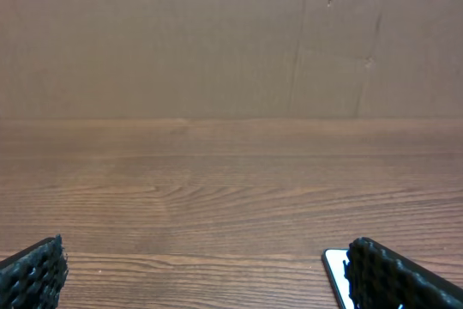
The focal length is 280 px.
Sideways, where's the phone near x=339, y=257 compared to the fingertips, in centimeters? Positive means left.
-4.7

